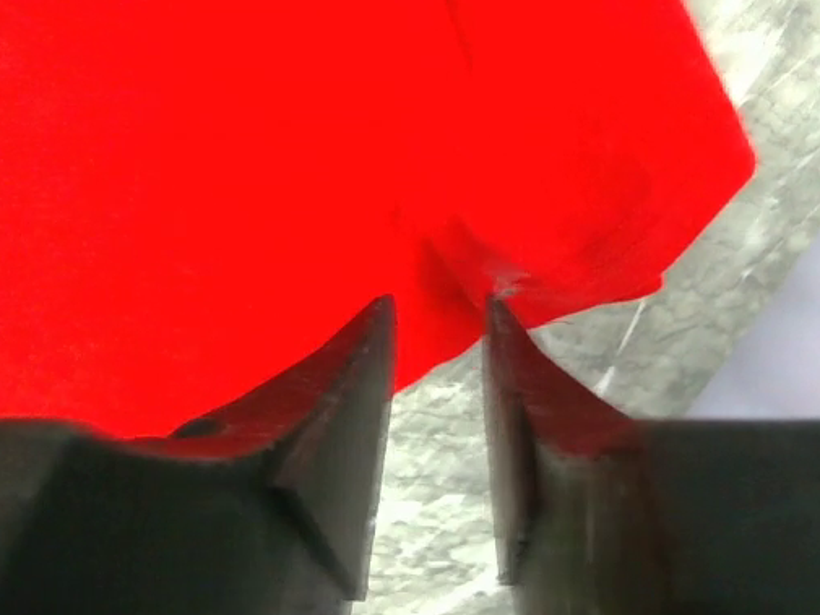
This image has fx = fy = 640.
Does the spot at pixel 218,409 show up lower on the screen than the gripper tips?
yes
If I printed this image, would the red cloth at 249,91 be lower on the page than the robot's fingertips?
no
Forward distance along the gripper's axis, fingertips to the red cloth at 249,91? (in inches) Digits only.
1.3
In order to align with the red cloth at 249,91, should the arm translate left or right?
left
